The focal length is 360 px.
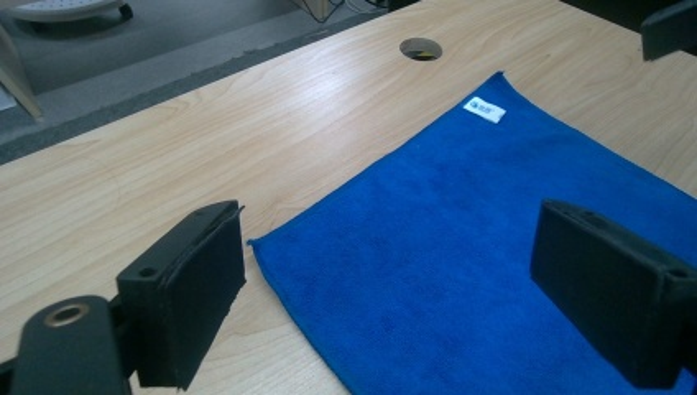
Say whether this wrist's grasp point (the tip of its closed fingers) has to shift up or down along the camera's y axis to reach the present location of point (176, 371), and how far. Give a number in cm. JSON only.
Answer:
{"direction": "down", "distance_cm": 2.4}

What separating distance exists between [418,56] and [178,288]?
395mm

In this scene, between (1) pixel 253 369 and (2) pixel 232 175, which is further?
(2) pixel 232 175

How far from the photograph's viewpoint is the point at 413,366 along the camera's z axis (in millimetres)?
204

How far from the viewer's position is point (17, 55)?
4.409 ft

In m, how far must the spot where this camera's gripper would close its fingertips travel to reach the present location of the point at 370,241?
0.143

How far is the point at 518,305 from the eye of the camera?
0.742ft

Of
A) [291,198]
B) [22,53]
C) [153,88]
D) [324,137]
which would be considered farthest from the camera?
[22,53]

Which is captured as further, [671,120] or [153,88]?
[153,88]

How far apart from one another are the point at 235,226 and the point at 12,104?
57.05 inches

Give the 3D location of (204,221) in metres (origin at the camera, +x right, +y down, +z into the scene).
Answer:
(-0.032, 0.005, 0.080)

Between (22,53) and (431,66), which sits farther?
(22,53)

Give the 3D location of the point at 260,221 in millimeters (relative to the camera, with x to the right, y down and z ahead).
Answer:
(-65, 18, 263)

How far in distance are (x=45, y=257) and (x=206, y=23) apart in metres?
1.578

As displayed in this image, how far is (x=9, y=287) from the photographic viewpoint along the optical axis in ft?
0.745

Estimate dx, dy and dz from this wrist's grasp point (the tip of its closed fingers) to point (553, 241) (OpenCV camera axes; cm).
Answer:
(4.1, 0.3, -2.5)

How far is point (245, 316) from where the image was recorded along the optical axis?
0.724 ft

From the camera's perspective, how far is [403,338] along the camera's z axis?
214 mm

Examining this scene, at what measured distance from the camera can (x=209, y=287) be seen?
75mm

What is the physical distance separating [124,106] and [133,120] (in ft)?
3.542

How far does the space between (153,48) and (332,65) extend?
1358mm

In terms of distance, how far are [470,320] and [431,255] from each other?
0.048 meters

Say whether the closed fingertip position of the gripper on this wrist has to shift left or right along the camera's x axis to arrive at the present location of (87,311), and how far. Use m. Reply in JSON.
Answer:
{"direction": "left", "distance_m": 0.053}

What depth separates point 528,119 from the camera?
0.337 m

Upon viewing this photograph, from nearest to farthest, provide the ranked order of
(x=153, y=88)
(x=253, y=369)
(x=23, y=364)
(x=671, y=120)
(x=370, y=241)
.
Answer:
1. (x=23, y=364)
2. (x=253, y=369)
3. (x=370, y=241)
4. (x=671, y=120)
5. (x=153, y=88)

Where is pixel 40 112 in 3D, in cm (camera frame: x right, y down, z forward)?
(-101.3, -27.8, 116.0)

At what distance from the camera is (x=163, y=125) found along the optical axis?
321mm
